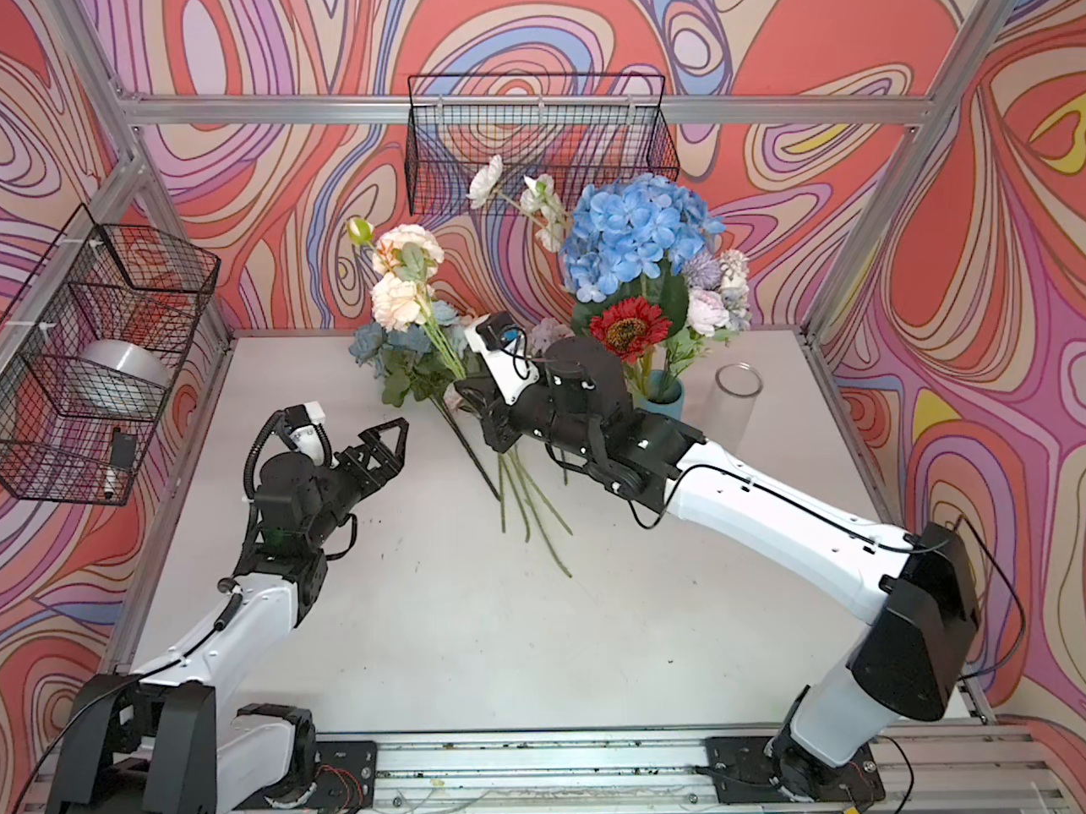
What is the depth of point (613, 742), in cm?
78.0
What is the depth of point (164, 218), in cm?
104.2
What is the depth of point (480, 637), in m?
0.854
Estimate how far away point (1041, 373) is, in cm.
75.8
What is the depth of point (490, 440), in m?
0.675
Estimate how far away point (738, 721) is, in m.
0.791
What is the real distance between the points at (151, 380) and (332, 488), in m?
0.243
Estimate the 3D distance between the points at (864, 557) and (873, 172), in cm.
84.5
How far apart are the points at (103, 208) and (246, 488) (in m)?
0.520
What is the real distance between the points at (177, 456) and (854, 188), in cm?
126.6
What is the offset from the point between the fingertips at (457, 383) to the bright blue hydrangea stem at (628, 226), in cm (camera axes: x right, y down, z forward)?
18.9, -16.9, -7.0
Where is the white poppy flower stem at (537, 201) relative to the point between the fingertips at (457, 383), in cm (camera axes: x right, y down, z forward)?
10.0, -23.8, 6.4
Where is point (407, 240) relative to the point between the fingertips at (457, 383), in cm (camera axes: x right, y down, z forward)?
-5.0, -15.4, -7.2
